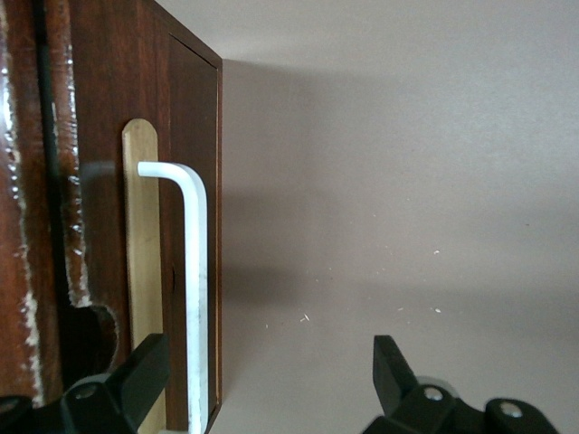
which farther the spot at pixel (146, 410) vs the spot at pixel (538, 166): The spot at pixel (538, 166)
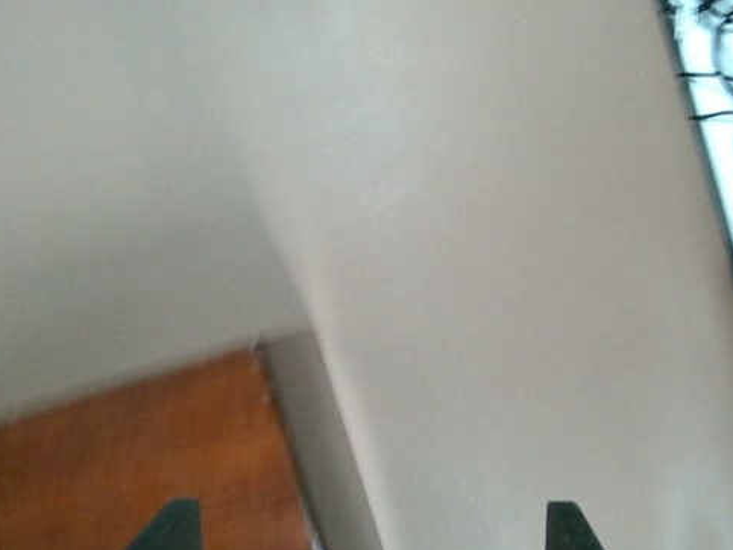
which farther the spot at pixel (251, 512) vs the spot at pixel (483, 514): The spot at pixel (483, 514)
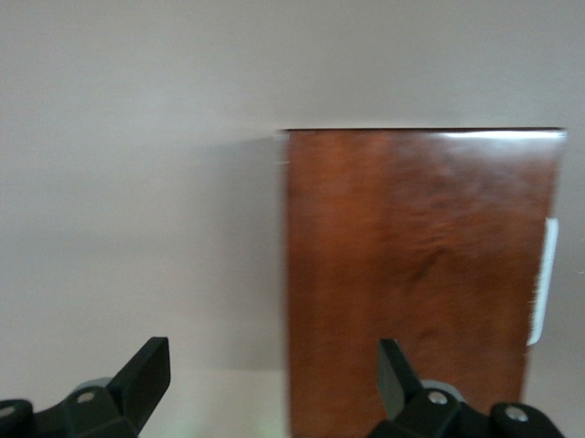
which farther the spot at pixel (61, 203) vs the spot at pixel (372, 212): The spot at pixel (61, 203)
